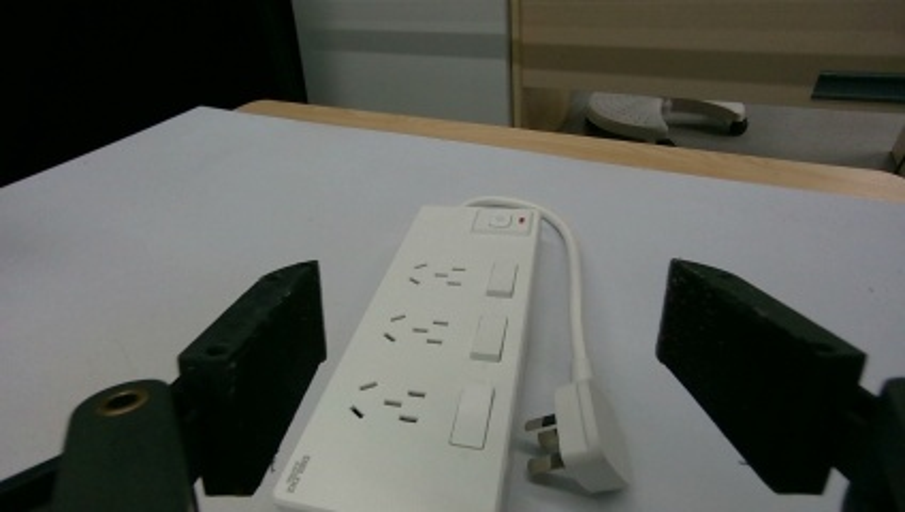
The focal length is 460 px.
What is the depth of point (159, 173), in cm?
47.9
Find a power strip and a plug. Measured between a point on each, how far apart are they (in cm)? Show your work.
Power strip: at (404, 442), depth: about 18.5 cm
Plug: at (579, 432), depth: about 17.2 cm
Gap across the image: about 6.7 cm
Depth gap = 18.5 - 17.2 = 1.3 cm
Straight-line distance = sqrt(gap across the image^2 + depth gap^2) = sqrt(6.7^2 + 1.3^2) = 6.8 cm
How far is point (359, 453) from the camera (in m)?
0.183
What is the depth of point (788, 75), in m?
1.170
